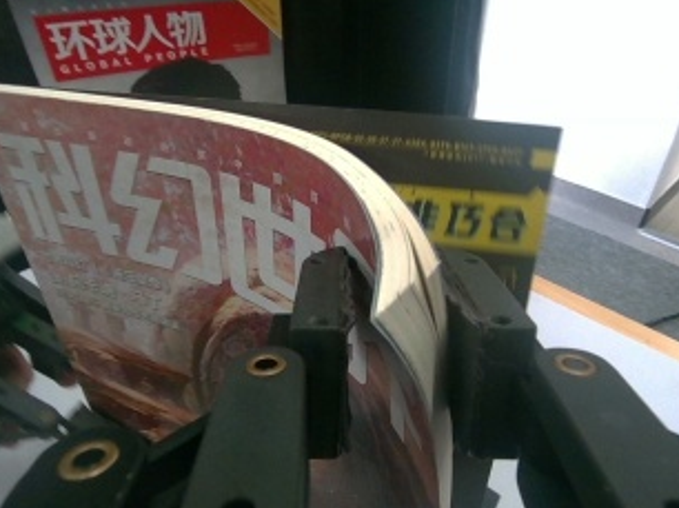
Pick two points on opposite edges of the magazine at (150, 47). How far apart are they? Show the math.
Actual span ≈ 20.8 cm
Edges: (25, 47), (280, 47)
Span in the image = 280 - 25 = 255 px
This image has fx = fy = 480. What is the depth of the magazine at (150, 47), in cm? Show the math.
Distance from the camera = focal length × actual span / span in the image = 480 × 20.8 / 255 = 39.2 cm
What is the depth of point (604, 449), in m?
0.054
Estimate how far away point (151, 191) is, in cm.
16.1
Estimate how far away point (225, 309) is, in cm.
17.5
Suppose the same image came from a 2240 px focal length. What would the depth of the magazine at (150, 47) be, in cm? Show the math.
Distance from the camera = focal length × actual span / span in the image = 2240 × 20.8 / 255 = 182.7 cm
